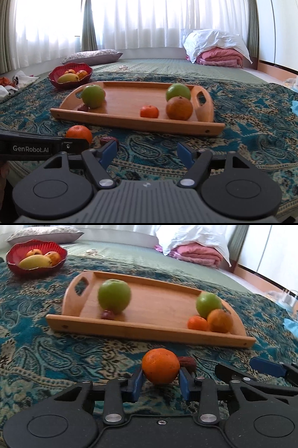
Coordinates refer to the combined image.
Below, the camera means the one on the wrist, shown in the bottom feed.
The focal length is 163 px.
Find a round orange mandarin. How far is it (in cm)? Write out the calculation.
Pixel: (161, 366)
Opposite edges: (142, 366), (180, 366)
Apparent size = 180 - 142 = 38 px
Actual size: about 3.5 cm
Depth = focal length * actual size / apparent size = 163 * 3.5 / 38 = 15.0 cm
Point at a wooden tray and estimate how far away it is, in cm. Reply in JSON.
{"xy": [141, 331], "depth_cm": 22.9}
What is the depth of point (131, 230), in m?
1.43
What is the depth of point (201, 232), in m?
1.28
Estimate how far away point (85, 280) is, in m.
0.33
